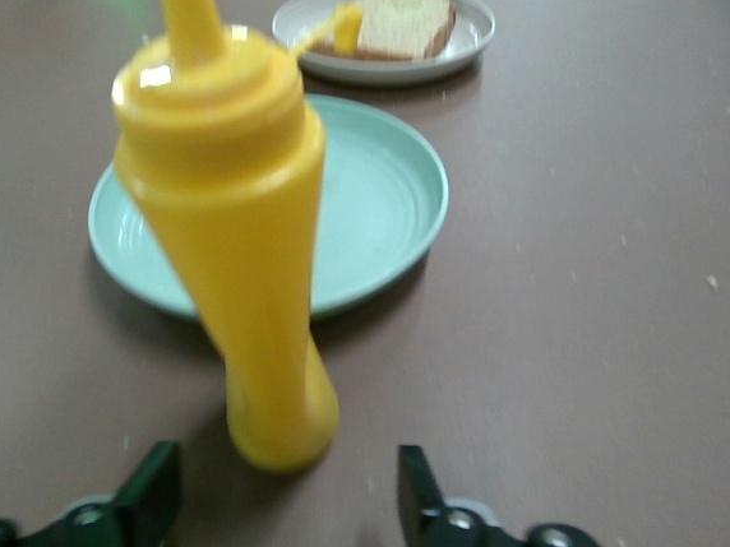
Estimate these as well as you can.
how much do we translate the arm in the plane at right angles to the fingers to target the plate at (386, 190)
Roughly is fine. right: 5 cm, up: 10 cm
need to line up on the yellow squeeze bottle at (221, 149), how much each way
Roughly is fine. left: 1 cm, up: 9 cm
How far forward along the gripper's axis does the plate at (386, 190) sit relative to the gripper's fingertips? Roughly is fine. 15 cm
